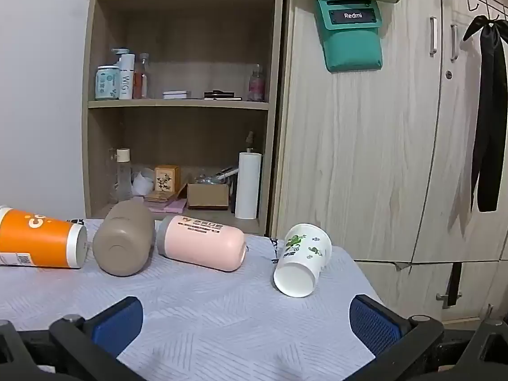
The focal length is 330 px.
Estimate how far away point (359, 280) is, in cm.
45.0
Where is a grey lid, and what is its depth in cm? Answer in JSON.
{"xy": [161, 236], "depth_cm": 45.2}
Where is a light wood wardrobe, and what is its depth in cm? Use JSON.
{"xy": [405, 138], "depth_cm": 72.8}
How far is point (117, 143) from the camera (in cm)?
99.9
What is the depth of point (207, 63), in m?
0.989
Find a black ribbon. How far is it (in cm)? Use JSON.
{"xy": [490, 111], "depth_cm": 59.6}
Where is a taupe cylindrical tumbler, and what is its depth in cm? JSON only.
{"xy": [124, 244], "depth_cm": 39.6}
